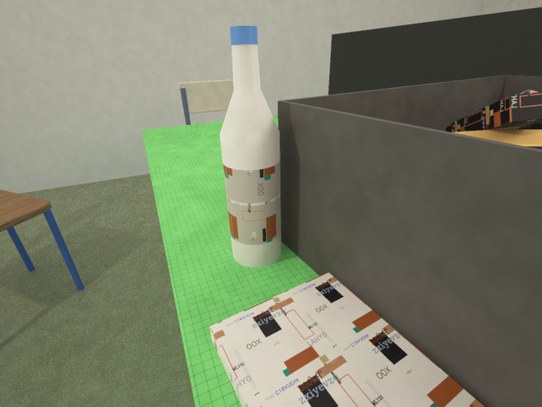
* **the spot at [163, 353] vs the bottle located at [251, 159] farther:** the spot at [163, 353]
* **camera depth of the box located at [503, 114]:** 383 mm
* **distance from the bottle located at [251, 159] to the box located at [503, 114]:** 344 mm
* **sensor-to-spot at [495, 347] distance:** 210 mm
* **the spot at [105, 14] depth (from camera):** 2143 mm
* **which farther the spot at [215, 1] or the spot at [288, 268]:** the spot at [215, 1]
